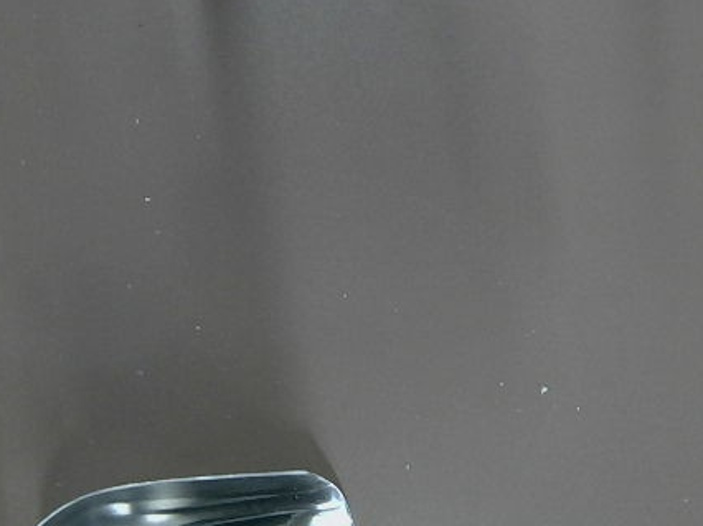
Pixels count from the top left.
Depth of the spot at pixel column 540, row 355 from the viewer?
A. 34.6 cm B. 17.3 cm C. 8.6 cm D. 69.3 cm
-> A
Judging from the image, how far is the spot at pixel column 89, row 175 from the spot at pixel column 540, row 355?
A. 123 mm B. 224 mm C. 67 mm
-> B
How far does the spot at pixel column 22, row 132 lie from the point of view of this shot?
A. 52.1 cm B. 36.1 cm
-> B
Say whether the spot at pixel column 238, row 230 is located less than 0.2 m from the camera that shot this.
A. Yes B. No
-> B
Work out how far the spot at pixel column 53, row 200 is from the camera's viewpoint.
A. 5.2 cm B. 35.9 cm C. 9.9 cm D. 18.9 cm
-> B
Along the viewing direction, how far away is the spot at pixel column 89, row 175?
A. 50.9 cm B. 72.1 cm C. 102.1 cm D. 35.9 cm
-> D
